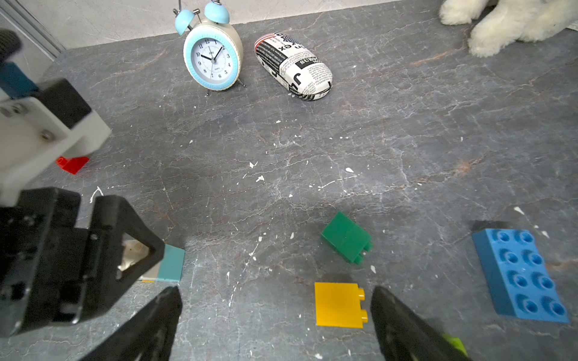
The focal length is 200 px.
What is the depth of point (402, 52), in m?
0.316
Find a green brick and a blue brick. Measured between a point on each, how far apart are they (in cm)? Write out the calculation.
Green brick: at (346, 236), depth ≈ 20.1 cm
Blue brick: at (516, 291), depth ≈ 15.7 cm
Offset across the image ≈ 12.2 cm
Depth offset = 20.1 − 15.7 = 4.4 cm
Total distance = √(offset across the image² + depth offset²) = √(12.2² + 4.4²) = 13.0 cm
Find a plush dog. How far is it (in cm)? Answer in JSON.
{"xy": [518, 25], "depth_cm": 25.4}
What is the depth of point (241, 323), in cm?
19.8
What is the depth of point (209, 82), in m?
0.318
